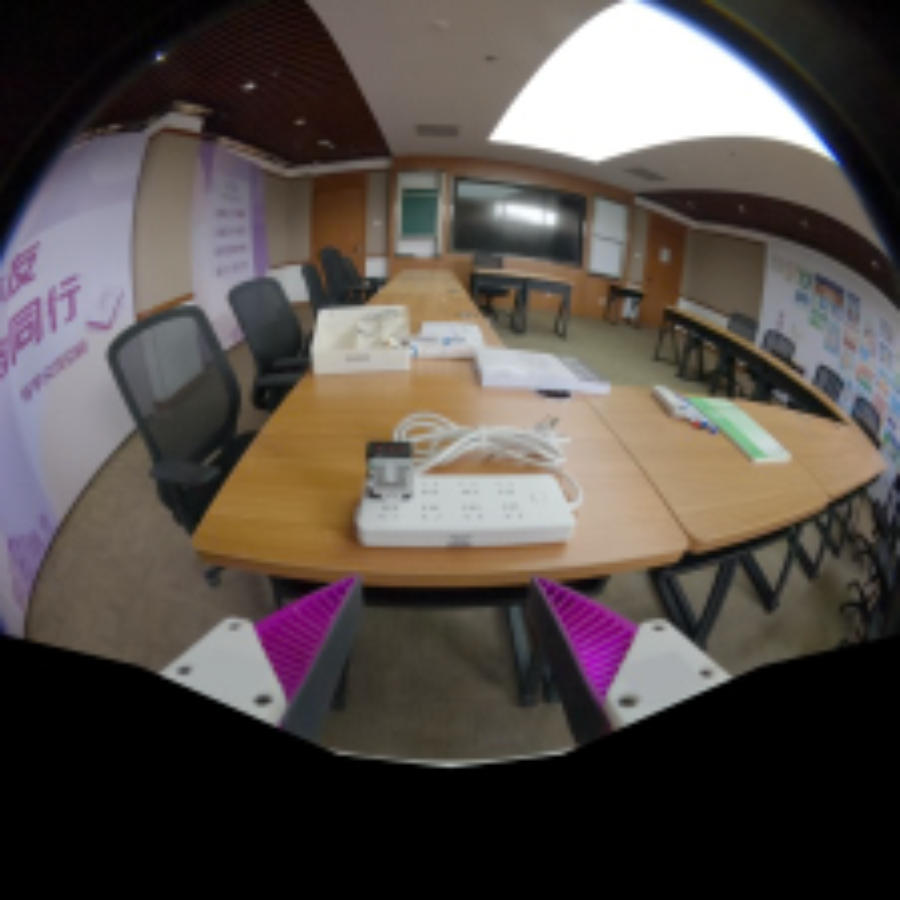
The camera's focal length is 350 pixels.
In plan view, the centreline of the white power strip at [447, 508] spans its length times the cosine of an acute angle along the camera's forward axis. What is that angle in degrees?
85
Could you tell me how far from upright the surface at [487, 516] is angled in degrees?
89
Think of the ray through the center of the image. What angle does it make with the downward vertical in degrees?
57
